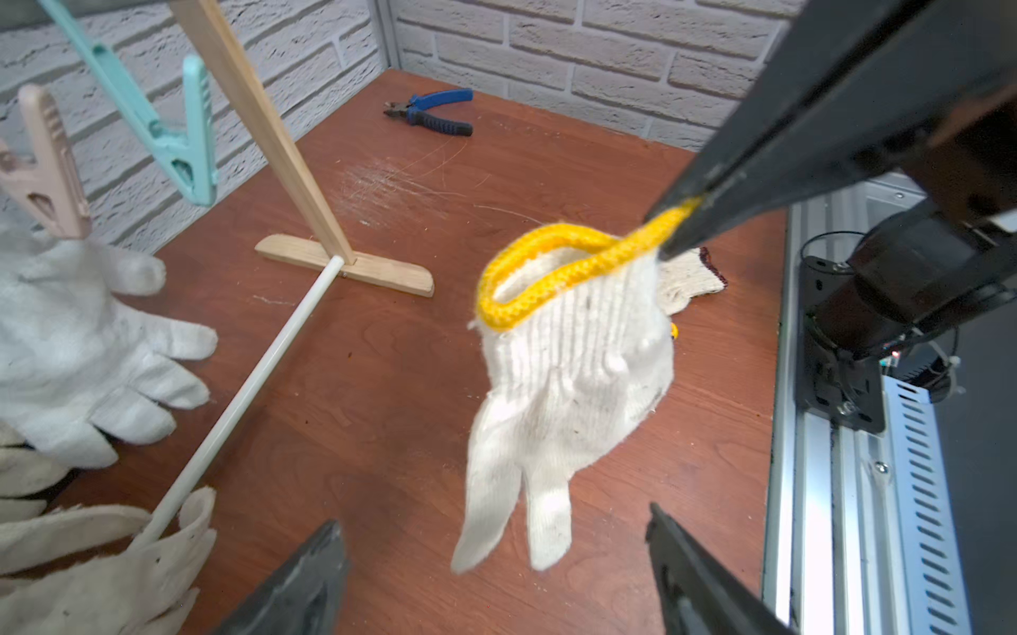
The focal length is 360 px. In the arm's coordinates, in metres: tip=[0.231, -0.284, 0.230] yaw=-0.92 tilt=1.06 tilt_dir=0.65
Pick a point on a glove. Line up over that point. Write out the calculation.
Glove: at (86, 351)
Where the gripper would land: (502, 563)
Gap right in the image ≈ -0.276 m
Gap up in the image ≈ 0.110 m
Image right, in the arm's axes = (cos(yaw), sin(yaw)) = (cos(-0.92), sin(-0.92)) = (0.606, -0.796)
Image up, in the arm's axes = (-sin(yaw), cos(yaw)) = (0.796, 0.606)
Move = gap right * image right + gap up * image up = -0.276 * (0.606, -0.796) + 0.110 * (0.796, 0.606) = (-0.080, 0.286) m
Target = tip + move = (0.231, -0.284) + (-0.080, 0.286) = (0.151, 0.002) m
Distance to move = sqrt((-0.080)^2 + 0.286^2) = 0.297 m
Lined up already (within 0.02 m)? 0.297 >= 0.02, so no
